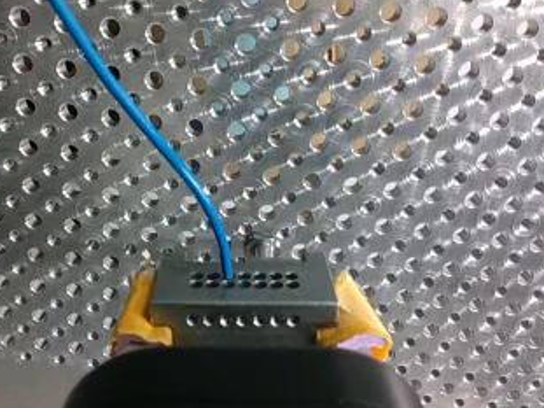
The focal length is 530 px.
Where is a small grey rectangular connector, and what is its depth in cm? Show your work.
Location: (266, 309)
Edge pixels: (151, 302), (336, 299)
Size in the image = sqrt((336 - 151)^2 + (302 - 299)^2) = 185 px
Physical size: about 4.4 cm
Distance = focal length * physical size / size in the image = 530 * 4.4 / 185 = 12.6 cm
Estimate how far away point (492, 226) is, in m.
0.269
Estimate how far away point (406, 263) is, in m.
0.281
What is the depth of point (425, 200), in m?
0.265
